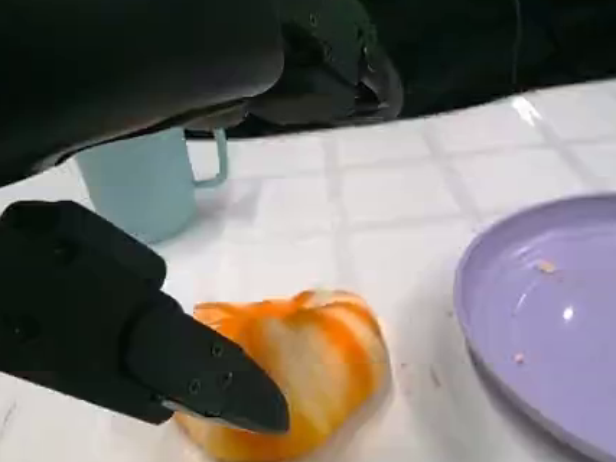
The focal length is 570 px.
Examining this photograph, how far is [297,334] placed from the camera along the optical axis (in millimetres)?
245

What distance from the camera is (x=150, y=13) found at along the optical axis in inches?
2.71

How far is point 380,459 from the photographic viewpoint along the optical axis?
9.36 inches

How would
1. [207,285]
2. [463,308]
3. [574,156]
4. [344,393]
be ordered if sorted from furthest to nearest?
[574,156]
[207,285]
[463,308]
[344,393]

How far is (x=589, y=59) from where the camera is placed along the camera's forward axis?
0.691m

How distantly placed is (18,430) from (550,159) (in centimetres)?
40.0

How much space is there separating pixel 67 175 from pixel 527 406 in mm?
444

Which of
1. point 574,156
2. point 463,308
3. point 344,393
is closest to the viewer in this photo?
point 344,393

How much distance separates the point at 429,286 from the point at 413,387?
7.7 centimetres

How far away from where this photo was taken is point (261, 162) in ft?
1.648

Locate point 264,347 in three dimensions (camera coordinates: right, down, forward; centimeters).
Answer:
(-1.8, 4.9, 23.7)

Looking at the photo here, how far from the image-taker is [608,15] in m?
0.666

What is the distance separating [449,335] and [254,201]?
202 millimetres

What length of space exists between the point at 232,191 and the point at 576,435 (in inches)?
12.49

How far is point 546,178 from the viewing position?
41.9 centimetres

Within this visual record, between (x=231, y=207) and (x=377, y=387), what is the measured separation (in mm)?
218

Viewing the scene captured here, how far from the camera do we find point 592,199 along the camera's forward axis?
33.2cm

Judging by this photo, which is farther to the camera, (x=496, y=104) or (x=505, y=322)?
(x=496, y=104)

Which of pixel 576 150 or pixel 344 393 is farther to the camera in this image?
pixel 576 150

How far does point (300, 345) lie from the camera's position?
0.791 ft

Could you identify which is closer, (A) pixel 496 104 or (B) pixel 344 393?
(B) pixel 344 393

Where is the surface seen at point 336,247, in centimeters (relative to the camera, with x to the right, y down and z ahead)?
(1.9, 1.1, 37.6)

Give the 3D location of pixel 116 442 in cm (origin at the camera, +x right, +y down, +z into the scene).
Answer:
(-8.9, 9.9, 26.0)
